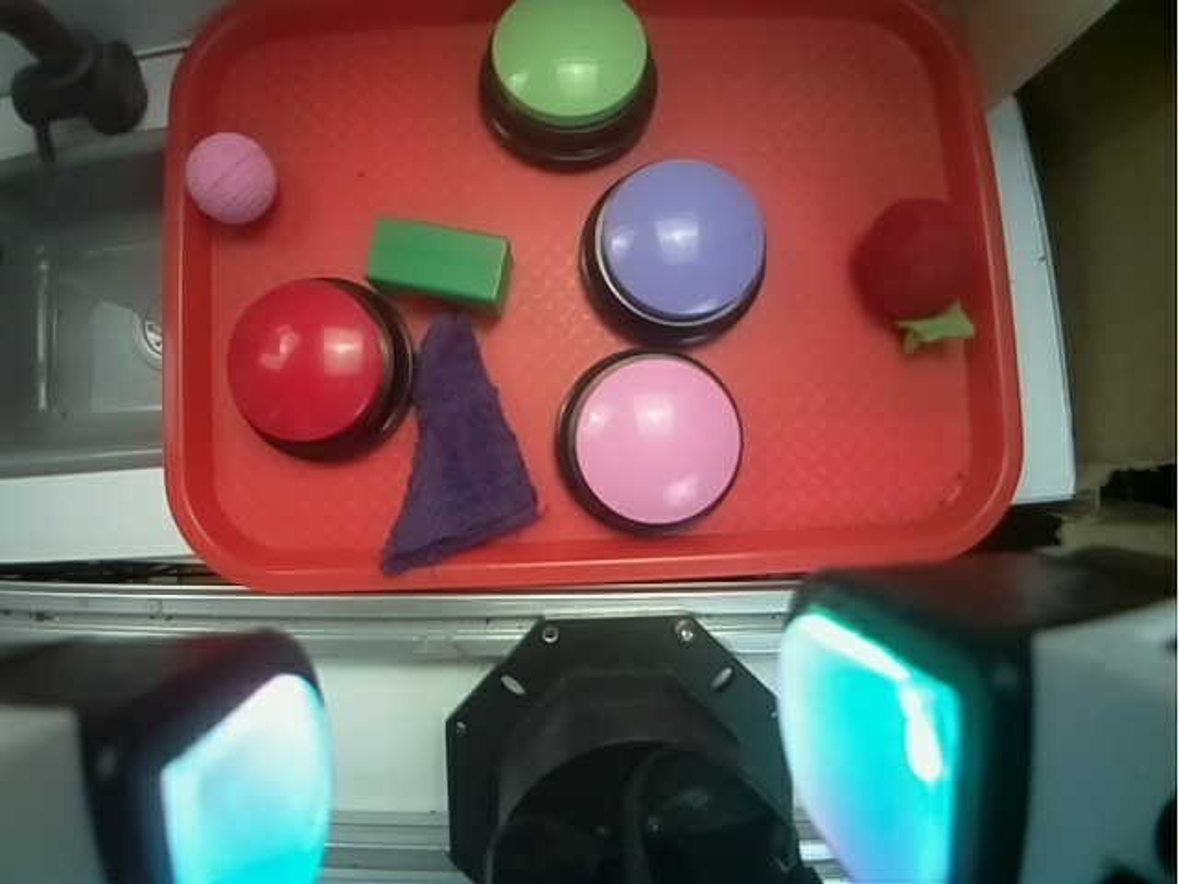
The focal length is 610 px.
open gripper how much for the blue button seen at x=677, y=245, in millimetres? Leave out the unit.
76
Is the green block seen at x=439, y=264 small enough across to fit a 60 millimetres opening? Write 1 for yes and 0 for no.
1
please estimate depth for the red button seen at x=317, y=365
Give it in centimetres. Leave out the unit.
26
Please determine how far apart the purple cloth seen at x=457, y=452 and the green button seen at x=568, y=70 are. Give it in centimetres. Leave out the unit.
18
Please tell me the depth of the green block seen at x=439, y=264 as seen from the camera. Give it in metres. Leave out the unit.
0.26
